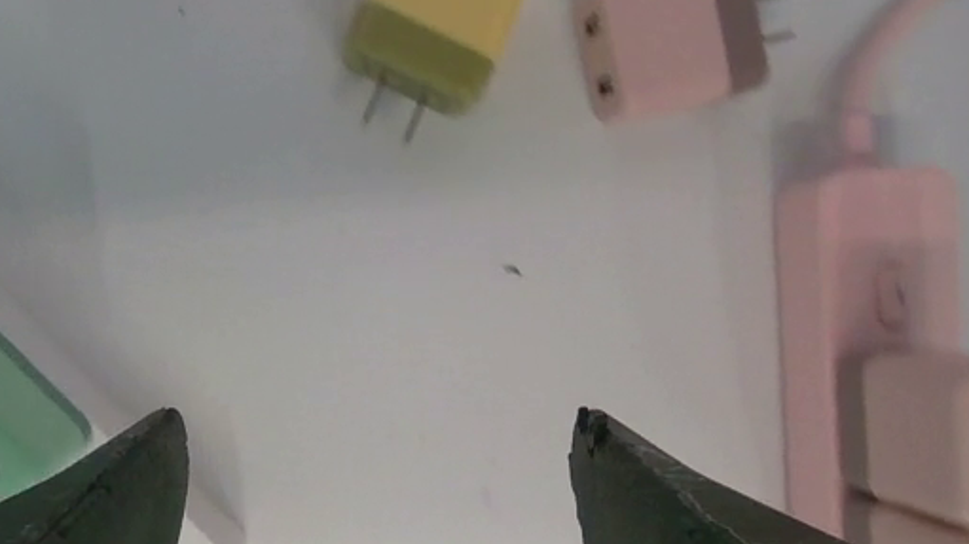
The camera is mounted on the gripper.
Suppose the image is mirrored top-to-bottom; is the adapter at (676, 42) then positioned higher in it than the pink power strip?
no
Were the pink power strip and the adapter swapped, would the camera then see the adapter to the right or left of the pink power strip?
right
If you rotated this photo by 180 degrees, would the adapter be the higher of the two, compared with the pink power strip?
no
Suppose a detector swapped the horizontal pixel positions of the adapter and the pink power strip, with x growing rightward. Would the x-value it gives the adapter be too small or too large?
too large
